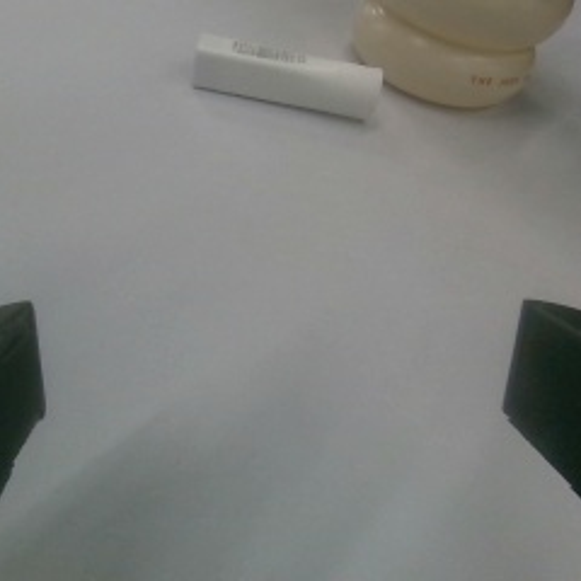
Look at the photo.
Starting at the middle of the photo, does the path to the pot at (463,54) head towards or away from the left border? Answer: Away from
Measured horizontally, which side edge of the photo is a longer distance from the pot at (463,54): right or left? Answer: Left
